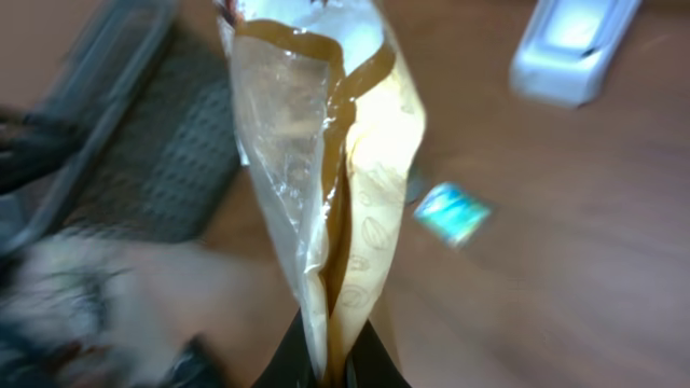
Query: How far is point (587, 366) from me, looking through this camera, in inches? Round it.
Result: 14 inches
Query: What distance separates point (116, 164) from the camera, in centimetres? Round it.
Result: 52 centimetres
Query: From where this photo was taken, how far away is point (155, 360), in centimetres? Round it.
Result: 68 centimetres
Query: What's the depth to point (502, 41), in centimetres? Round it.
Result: 51 centimetres
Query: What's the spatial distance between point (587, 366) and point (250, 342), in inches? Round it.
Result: 18 inches
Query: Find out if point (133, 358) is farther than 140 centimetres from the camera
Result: nope
